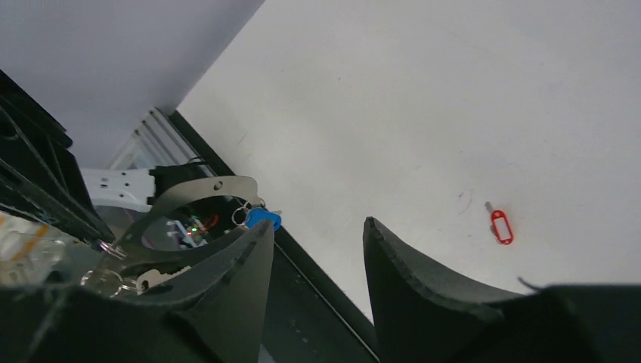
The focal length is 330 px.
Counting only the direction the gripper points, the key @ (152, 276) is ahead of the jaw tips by 11 millimetres.
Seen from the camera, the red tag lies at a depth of 458 millimetres.
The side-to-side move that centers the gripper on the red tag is 254 millimetres right.
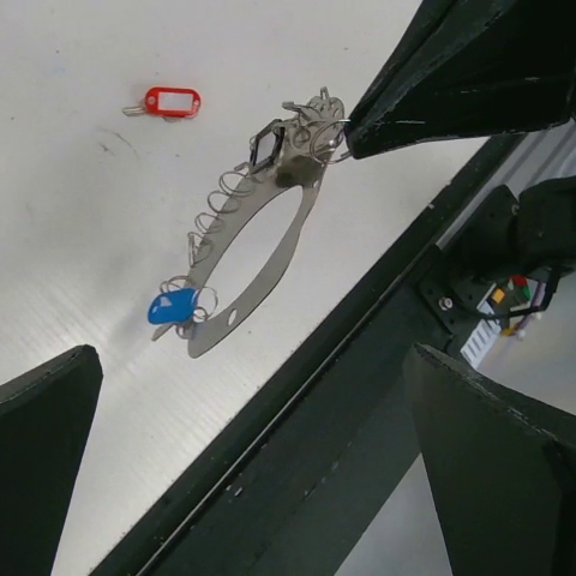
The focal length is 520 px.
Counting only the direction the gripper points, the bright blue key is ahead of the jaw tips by 117 millimetres.
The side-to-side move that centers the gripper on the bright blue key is 52 millimetres left.
